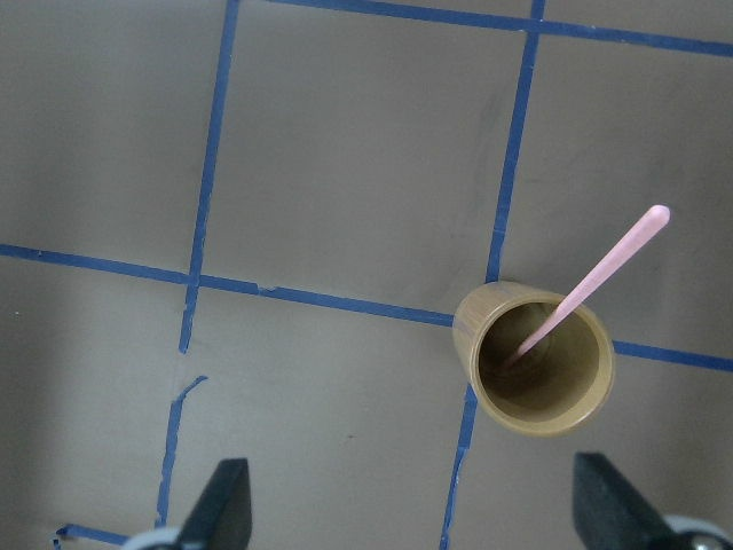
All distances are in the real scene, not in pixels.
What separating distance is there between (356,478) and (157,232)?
0.27 m

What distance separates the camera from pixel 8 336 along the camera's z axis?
0.47 m

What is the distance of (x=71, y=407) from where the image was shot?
467 mm

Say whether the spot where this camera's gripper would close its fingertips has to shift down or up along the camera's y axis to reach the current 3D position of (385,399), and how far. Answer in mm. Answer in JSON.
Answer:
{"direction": "down", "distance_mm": 43}

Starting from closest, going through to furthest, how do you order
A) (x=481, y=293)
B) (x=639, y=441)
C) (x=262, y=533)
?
(x=481, y=293), (x=639, y=441), (x=262, y=533)

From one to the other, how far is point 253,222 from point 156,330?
126 millimetres

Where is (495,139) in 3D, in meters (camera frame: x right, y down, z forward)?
(0.100, -0.108, 0.419)

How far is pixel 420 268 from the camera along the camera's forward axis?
1.414 feet

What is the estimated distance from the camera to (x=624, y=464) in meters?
0.43

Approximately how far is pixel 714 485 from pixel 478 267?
25.5cm

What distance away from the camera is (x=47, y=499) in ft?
1.56

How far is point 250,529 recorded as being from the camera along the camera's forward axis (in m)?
0.15

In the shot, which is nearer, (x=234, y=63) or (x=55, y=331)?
(x=234, y=63)

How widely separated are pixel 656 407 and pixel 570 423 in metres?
0.17

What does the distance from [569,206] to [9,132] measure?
1.557 ft

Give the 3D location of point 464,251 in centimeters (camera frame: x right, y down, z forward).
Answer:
(7.7, -2.0, 42.7)

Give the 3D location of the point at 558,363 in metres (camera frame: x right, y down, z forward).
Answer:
(0.134, 0.061, 0.376)

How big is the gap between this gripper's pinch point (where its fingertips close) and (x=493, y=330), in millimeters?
271

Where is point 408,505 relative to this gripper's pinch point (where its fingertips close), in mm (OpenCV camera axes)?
(22, 133, 284)

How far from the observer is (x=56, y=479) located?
0.47 meters

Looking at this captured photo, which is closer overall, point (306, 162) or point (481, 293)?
point (481, 293)

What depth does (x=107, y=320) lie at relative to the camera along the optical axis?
18.06 inches

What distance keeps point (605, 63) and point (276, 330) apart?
0.33m

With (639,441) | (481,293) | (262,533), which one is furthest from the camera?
(262,533)

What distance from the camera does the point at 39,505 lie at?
476 millimetres

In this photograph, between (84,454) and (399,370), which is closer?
(399,370)

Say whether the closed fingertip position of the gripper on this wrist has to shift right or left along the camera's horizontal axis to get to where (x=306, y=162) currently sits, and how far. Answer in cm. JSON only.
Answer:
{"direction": "left", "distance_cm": 6.2}
